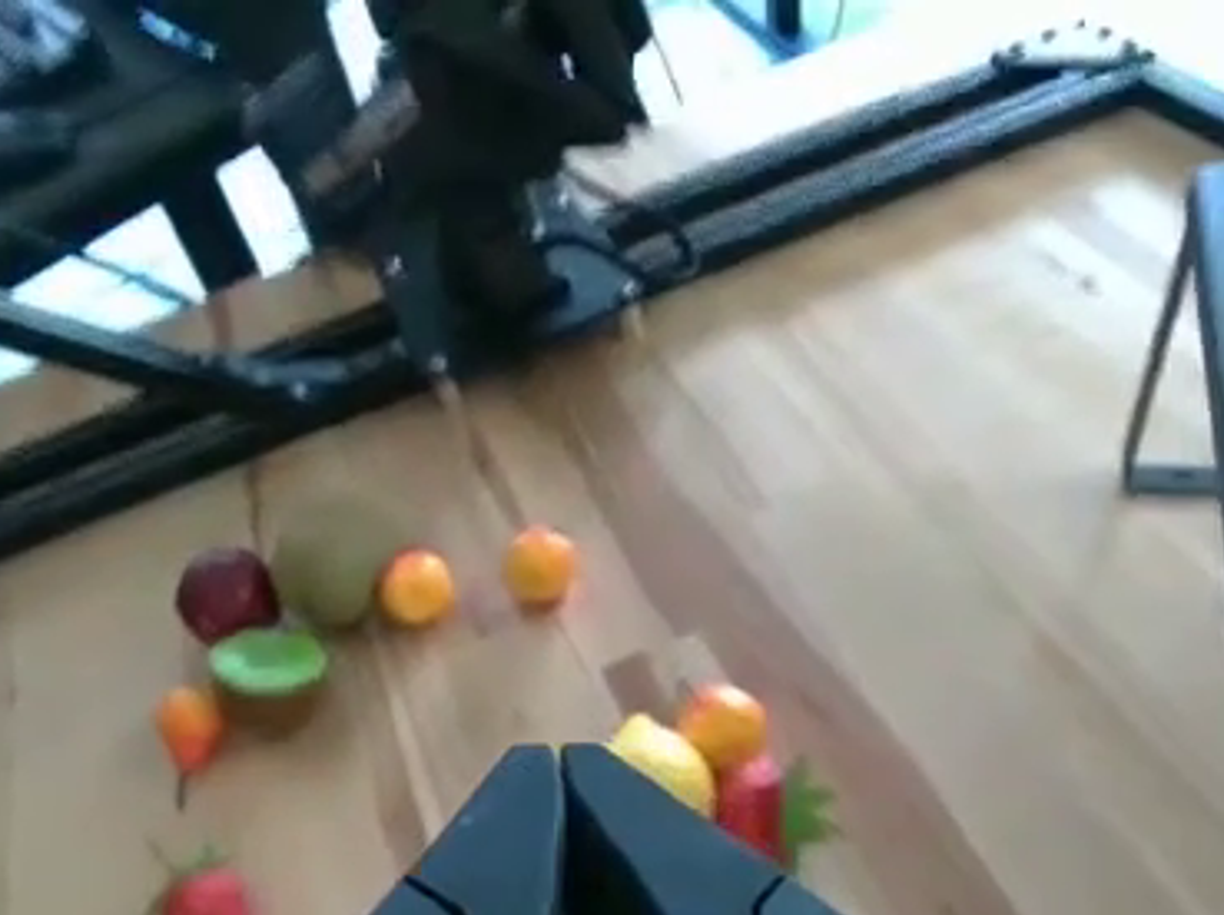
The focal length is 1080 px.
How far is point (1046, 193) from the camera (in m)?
0.562
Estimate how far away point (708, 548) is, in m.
0.471
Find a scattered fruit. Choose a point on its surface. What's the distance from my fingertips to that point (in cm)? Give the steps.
Where the fingertips would meet: at (573, 778), depth ≈ 10.9 cm
Scattered fruit: at (223, 591), depth ≈ 48.0 cm
Forward = object depth - fingertip depth = 48.0 - 10.9 = 37.1 cm
Right of the fingertips ≈ -12.0 cm
Down from the fingertips ≈ -2.0 cm
Straight-line distance = sqrt(forward^2 + right^2 + down^2) = sqrt(37.1^2 + (-12.0)^2 + (-2.0)^2) = 39.0 cm
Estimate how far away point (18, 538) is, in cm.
59.5
